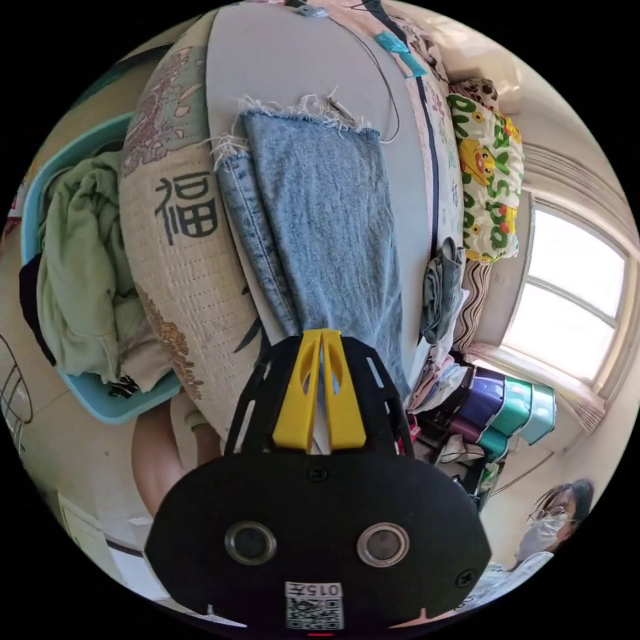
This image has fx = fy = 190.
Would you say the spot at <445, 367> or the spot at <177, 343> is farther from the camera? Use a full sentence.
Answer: As for the spot at <445, 367> and the spot at <177, 343>, the farther away is the spot at <445, 367>.
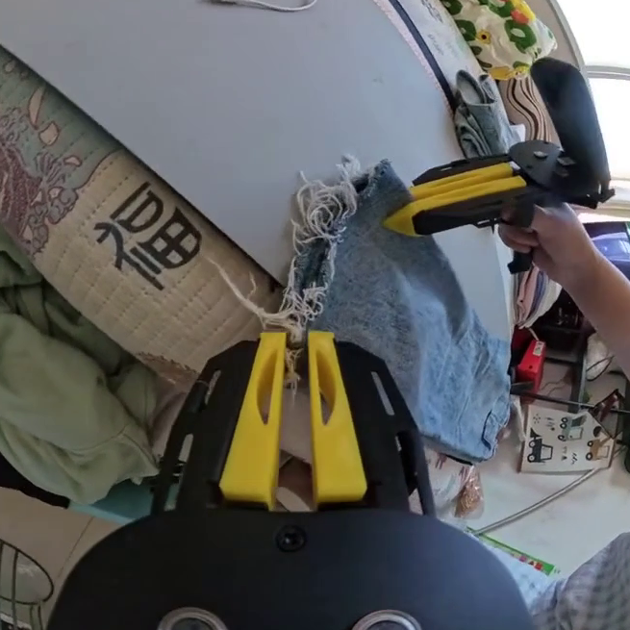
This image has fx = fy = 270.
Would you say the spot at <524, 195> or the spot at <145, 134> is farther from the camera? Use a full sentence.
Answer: As for the spot at <524, 195> and the spot at <145, 134>, the farther away is the spot at <524, 195>.
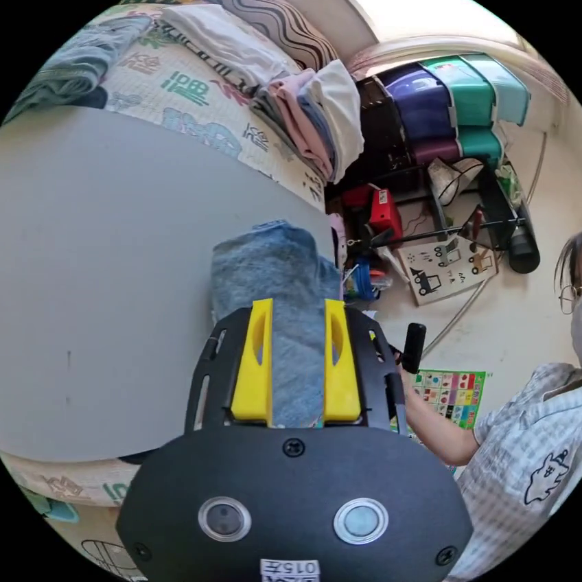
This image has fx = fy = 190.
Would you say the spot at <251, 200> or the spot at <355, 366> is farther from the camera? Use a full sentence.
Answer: As for the spot at <251, 200> and the spot at <355, 366>, the farther away is the spot at <251, 200>.
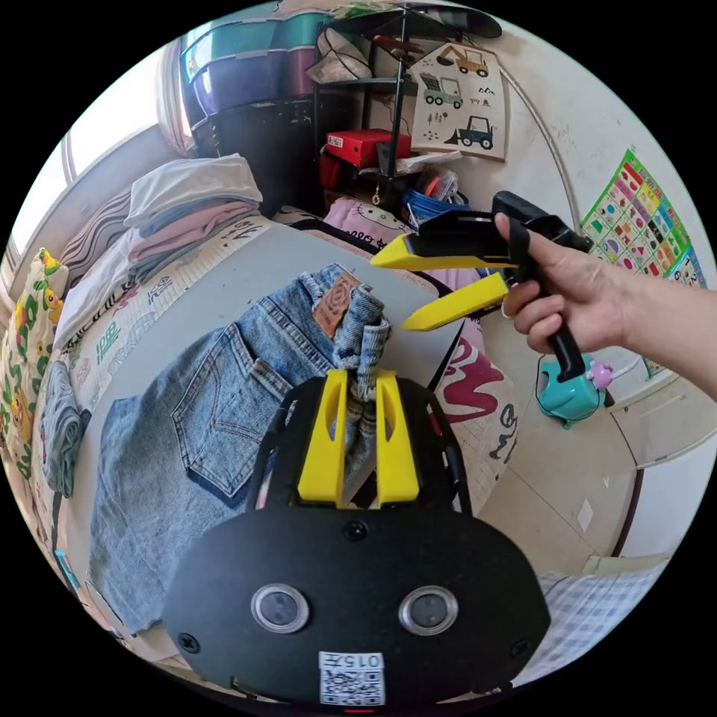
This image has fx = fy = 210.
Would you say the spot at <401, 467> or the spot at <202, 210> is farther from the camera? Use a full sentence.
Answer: As for the spot at <401, 467> and the spot at <202, 210>, the farther away is the spot at <202, 210>.
